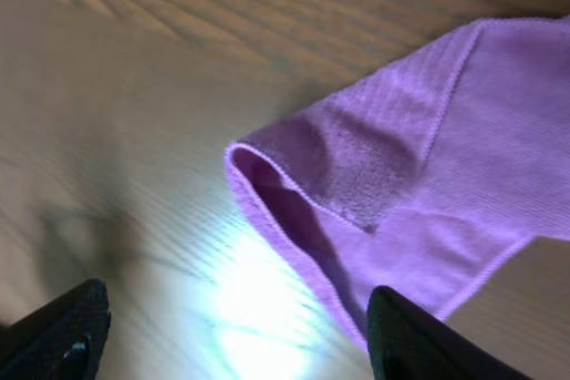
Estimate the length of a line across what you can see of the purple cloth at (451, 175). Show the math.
Physical span: about 14.0 cm
Endpoints: (394, 62), (498, 266)
Span in the image = sqrt((498 - 394)^2 + (266 - 62)^2) = 229 px
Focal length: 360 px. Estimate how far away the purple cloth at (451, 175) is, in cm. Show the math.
Depth = focal length * physical span / span in the image = 360 * 14.0 / 229 = 22.0 cm
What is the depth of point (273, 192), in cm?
25.7
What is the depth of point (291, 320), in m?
0.28
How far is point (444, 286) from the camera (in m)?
0.23
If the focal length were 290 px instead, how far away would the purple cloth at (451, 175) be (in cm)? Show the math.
Depth = focal length * physical span / span in the image = 290 * 14.0 / 229 = 17.7 cm
